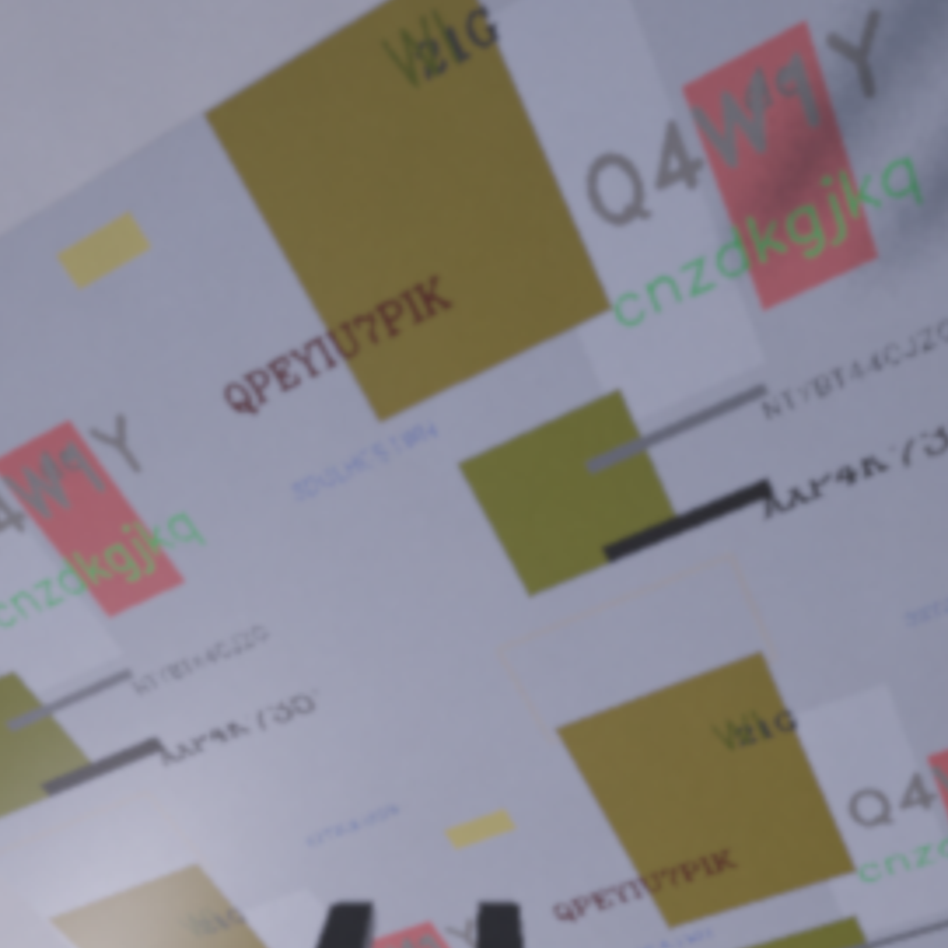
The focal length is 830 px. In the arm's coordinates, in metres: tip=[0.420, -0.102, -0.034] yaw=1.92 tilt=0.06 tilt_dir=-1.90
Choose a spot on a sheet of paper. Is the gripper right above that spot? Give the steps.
Sheet of paper: at (533, 578)
Where the gripper would land: (459, 697)
Gap right in the picture ≈ 0.012 m
Gap up in the picture ≈ 0.024 m
Picture right, in the arm's axes = (cos(yaw), sin(yaw)) = (cos(1.92), sin(1.92)) = (-0.342, 0.940)
Picture up, in the arm's axes = (-sin(yaw), cos(yaw)) = (-0.940, -0.342)
Move = gap right × picture right + gap up × picture up = 0.012 × (-0.342, 0.940) + 0.024 × (-0.940, -0.342) = (-0.027, 0.003) m
Goal = tip + move = (0.420, -0.102) + (-0.027, 0.003) = (0.393, -0.099) m
Length of the move = √((-0.027)² + 0.003²) = 0.027 m
Lined up (within 0.02 m)? 0.027 ≥ 0.02, so no
